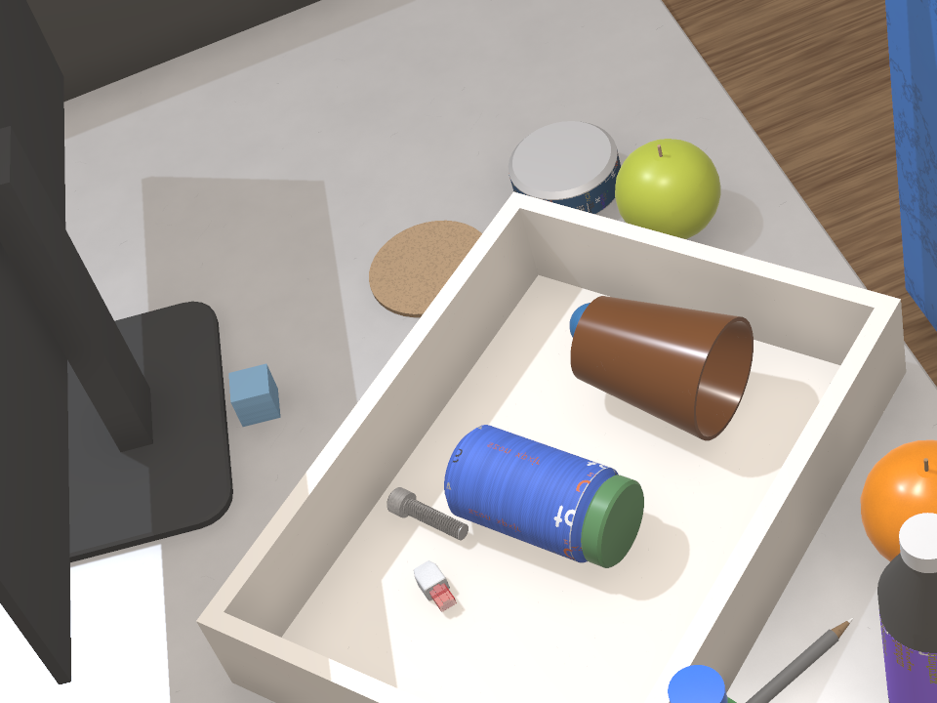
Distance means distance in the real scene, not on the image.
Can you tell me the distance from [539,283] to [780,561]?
331mm

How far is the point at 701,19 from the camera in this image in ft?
8.871

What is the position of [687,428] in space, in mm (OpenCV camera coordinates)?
(145, 51, 1277)

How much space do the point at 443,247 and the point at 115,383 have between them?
11.09 inches

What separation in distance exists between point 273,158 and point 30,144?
0.856ft

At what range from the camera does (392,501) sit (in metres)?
1.315

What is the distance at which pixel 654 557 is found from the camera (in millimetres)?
1260

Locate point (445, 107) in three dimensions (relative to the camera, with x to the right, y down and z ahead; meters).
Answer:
(-0.019, -0.202, 1.598)

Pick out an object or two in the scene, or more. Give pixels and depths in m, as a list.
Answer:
- bolt (424, 514): 1.306 m
- plug (434, 585): 1.266 m

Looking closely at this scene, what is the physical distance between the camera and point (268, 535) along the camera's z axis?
1248 millimetres

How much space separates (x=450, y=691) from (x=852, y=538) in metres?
0.276

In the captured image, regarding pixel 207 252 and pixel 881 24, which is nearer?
pixel 207 252

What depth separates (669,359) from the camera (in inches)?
49.81

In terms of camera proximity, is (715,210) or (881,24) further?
(881,24)

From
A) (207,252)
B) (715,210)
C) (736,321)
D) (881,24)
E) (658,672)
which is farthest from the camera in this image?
(881,24)

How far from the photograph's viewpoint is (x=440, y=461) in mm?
1351

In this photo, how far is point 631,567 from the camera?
1.258m

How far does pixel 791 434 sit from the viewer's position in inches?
51.20
